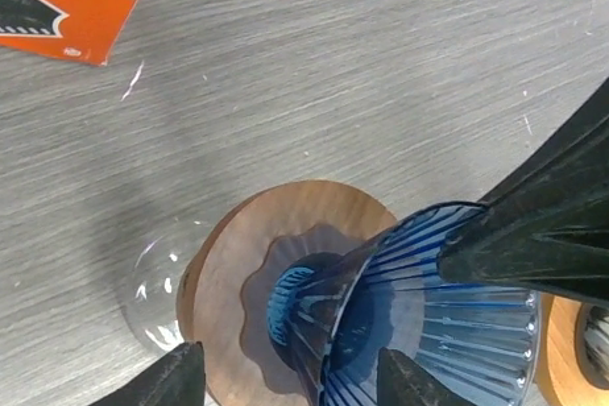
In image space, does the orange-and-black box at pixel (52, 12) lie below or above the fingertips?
above
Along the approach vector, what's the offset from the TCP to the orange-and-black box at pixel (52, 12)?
around 16.4 cm
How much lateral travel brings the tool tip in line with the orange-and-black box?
left 10.3 cm
